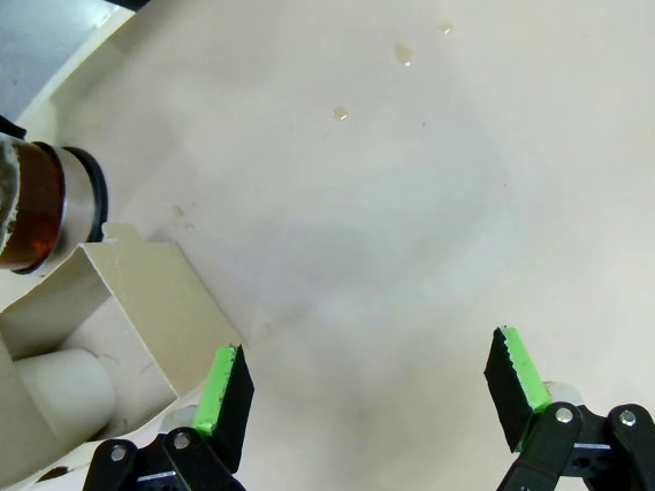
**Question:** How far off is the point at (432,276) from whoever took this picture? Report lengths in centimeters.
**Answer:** approx. 24.7 centimeters

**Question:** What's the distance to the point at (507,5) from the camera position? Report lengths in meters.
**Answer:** approx. 0.272 meters

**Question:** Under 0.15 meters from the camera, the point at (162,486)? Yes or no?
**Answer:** yes

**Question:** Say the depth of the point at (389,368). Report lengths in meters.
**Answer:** approx. 0.240 meters

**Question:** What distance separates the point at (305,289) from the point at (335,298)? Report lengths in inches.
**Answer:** approx. 0.7 inches

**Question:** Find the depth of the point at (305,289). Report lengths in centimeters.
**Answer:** approx. 25.0 centimeters

